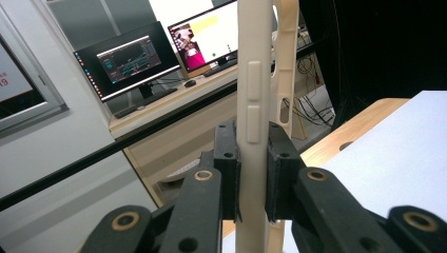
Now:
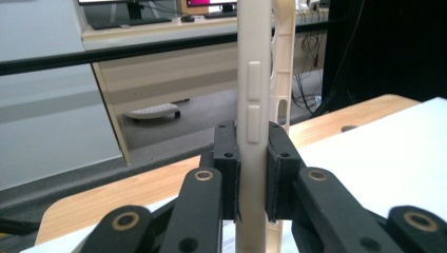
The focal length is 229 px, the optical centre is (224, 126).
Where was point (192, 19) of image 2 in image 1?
[193, 82]
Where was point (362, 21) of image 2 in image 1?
[343, 33]
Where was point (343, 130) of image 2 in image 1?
[341, 148]
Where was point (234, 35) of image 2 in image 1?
[232, 86]
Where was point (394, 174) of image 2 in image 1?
[387, 180]
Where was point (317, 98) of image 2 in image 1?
[333, 110]
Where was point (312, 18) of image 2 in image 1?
[298, 44]
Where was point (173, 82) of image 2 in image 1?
[193, 141]
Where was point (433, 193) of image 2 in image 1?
[423, 189]
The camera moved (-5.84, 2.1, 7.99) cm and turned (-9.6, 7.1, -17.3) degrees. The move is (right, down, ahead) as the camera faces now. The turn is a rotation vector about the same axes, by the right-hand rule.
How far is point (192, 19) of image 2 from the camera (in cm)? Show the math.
Match in image 1: (193, 82)
Lens distortion: small
With the camera's turn undone = (193, 82) rotated by (9.6, -7.1, 17.3) degrees = (183, 27)
Shift in x = 183 - 192 = -9 px, too small to triangulate
Estimated depth: about 131.2 cm
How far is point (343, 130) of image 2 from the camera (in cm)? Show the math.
Match in image 1: (341, 148)
Lens distortion: small
With the camera's turn undone = (341, 148) rotated by (9.6, -7.1, 17.3) degrees = (301, 138)
Shift in x = 301 - 343 = -42 px
Pixels from centre = 301 - 224 = 77 px
Depth = (focal length * move right - pixels from centre * move ahead) / shift = (229 * (-5.84) - 77 * 7.99) / (-42) = (-1337.36 - 615.23) / (-42) = -1952.59 / (-42) = 46.5 cm
